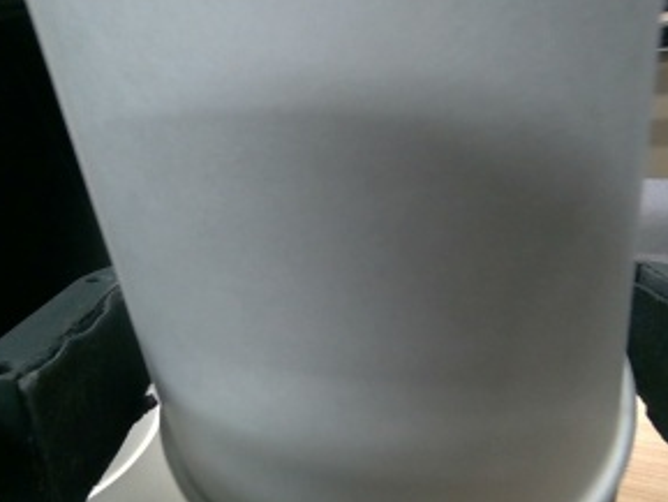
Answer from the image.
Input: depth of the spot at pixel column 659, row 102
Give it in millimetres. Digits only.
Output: 1276
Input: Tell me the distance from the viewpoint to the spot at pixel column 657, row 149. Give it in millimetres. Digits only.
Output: 1335
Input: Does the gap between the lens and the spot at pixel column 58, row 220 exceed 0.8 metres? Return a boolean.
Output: True
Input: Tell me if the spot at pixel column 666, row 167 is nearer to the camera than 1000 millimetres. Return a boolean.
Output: False
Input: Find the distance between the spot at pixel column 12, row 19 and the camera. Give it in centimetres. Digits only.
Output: 113.6
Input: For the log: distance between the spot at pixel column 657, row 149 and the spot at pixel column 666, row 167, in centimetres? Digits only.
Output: 6.1
